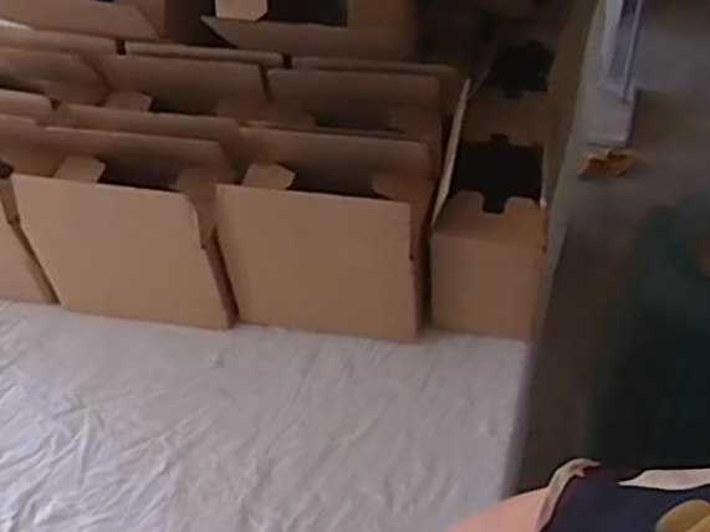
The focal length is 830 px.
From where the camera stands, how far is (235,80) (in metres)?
1.103

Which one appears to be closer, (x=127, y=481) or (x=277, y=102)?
(x=127, y=481)

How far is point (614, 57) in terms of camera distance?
2.409 metres

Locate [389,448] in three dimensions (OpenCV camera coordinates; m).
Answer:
(0.039, 0.204, 0.926)

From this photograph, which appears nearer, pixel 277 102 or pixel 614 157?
pixel 277 102

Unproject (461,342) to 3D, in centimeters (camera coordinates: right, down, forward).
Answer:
(12.9, 9.2, 99.4)

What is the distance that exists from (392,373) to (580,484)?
1.849 ft

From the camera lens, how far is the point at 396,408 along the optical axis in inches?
37.70

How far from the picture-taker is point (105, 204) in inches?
37.74

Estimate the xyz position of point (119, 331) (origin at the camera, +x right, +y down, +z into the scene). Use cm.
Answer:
(-29.7, 8.3, 106.5)

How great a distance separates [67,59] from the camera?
3.747 feet

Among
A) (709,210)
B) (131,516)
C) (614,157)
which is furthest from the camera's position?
(614,157)

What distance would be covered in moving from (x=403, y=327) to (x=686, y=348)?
529 millimetres

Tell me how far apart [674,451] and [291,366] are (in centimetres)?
74.7

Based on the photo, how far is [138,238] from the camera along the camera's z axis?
0.985m

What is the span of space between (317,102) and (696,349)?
69.4 cm

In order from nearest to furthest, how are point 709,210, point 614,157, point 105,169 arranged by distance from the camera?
1. point 105,169
2. point 709,210
3. point 614,157

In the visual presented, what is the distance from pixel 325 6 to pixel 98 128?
1.035 ft

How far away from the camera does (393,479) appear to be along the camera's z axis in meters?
0.904

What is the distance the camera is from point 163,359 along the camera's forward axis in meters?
1.041

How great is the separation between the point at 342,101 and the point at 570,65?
42.9 centimetres

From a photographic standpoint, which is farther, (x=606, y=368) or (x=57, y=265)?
(x=606, y=368)

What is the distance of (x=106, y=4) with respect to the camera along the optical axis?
3.343ft
